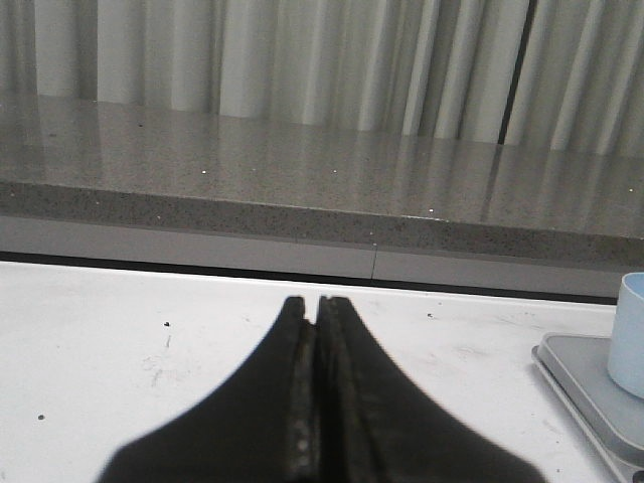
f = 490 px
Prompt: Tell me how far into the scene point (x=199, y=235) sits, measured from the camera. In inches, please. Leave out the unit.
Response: 22.8

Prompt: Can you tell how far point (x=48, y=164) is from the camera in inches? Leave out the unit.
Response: 24.2

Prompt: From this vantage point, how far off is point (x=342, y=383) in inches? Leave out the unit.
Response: 3.3

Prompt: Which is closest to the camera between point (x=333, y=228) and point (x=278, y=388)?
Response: point (x=278, y=388)

